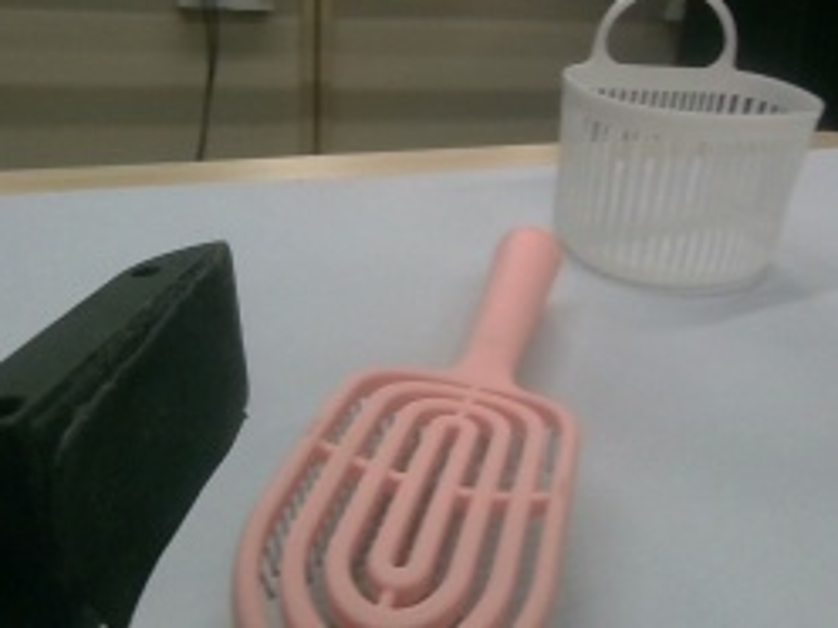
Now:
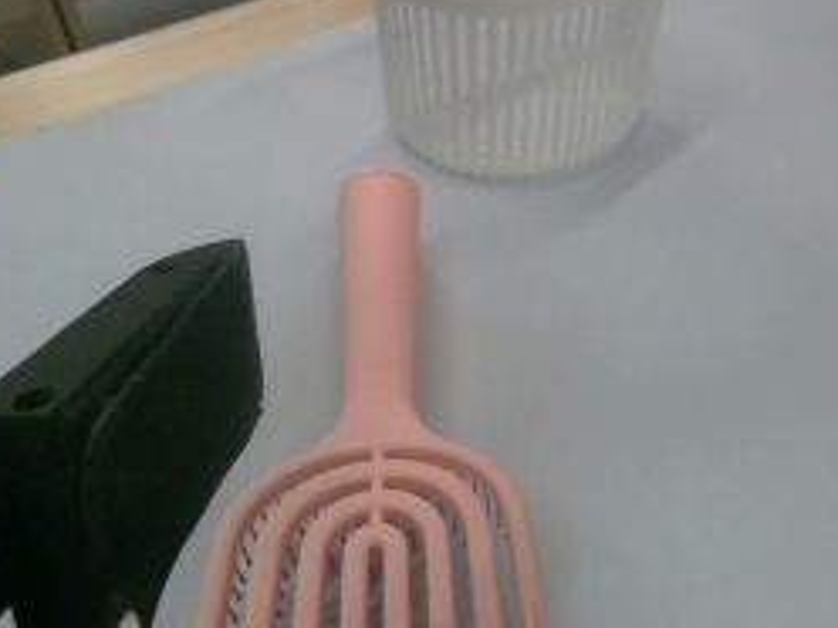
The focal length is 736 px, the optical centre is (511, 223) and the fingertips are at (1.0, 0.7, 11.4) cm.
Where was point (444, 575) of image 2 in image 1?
[501, 454]
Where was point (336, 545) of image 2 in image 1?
[423, 420]
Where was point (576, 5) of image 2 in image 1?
[716, 140]
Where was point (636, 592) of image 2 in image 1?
[662, 572]
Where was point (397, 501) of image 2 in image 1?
[481, 412]
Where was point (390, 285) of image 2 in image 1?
[519, 299]
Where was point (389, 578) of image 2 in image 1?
[458, 445]
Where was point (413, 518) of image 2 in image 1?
[491, 423]
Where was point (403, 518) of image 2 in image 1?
[483, 420]
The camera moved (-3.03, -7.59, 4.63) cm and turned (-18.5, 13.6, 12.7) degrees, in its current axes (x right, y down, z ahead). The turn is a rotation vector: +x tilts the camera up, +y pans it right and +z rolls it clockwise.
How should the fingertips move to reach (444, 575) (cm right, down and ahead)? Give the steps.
Match in image 1: (501, 454)
Lens distortion: small
Without the rotation = (501, 454) rotated by (18.5, -13.6, -12.7) degrees = (352, 229)
Shift in y = 229 - 575 = -346 px
Pixels from centre = 229 - 223 = 6 px
Depth = (focal length * move down - pixels from centre * move ahead) / shift = (736 * (-7.59) - 6 * 4.63) / (-346) = (-5586.24 - 27.78) / (-346) = -5614.02 / (-346) = 16.2 cm
Right of the camera = (x - centre x) * depth / focal length = (444 - 511) * 16.2 / 736 = -1.5 cm
Down from the camera = (y - centre y) * depth / focal length = (575 - 223) * 16.2 / 736 = 7.7 cm
Offset = (right, down, depth) - fingertips = (-1.5, 7.7, 16.2) - (1.0, 0.7, 11.4) = (-2.5, 7.0, 4.8) cm
Between the fingers? no
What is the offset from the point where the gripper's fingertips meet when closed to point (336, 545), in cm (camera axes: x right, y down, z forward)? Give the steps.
Match in image 1: (423, 420)
Lens distortion: small
Without the rotation = (423, 420) rotated by (18.5, -13.6, -12.7) degrees = (265, 217)
Shift in y = 217 - 545 = -328 px
Pixels from centre = 217 - 223 = -6 px
Depth = (focal length * move down - pixels from centre * move ahead) / shift = (736 * (-7.59) - (-6) * 4.63) / (-328) = (-5586.24 - (-27.78)) / (-328) = -5558.46 / (-328) = 16.9 cm
Right of the camera = (x - centre x) * depth / focal length = (336 - 511) * 16.9 / 736 = -4.0 cm
Down from the camera = (y - centre y) * depth / focal length = (545 - 223) * 16.9 / 736 = 7.4 cm
Offset = (right, down, depth) - fingertips = (-4.0, 7.4, 16.9) - (1.0, 0.7, 11.4) = (-5.0, 6.7, 5.5) cm
Between the fingers? no
